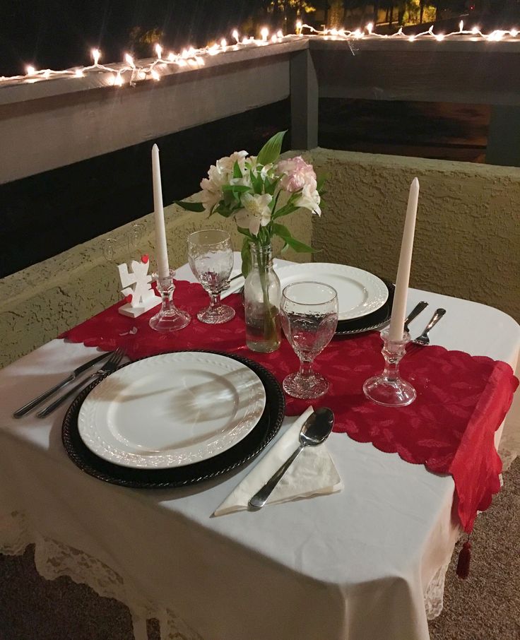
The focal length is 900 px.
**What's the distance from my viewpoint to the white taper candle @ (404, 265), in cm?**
It's 128.9 centimeters away.

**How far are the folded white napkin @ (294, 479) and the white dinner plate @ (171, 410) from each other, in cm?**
My estimate is 22.5 centimeters.

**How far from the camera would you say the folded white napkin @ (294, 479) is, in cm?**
About 120.4 centimeters.

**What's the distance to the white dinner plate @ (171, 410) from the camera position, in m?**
Depth: 1.318 meters.

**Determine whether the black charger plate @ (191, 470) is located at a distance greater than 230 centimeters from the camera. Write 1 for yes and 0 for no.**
0

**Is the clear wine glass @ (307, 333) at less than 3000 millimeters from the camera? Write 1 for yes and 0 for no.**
1

